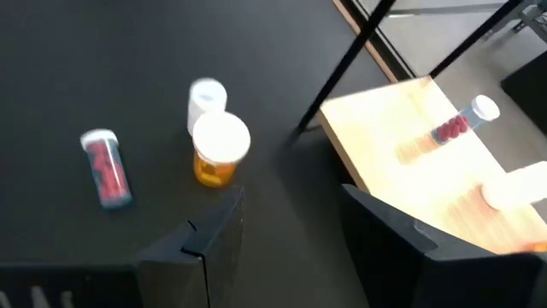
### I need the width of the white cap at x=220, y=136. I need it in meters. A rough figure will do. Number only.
0.04

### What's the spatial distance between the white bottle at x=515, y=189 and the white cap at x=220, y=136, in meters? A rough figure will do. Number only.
0.29

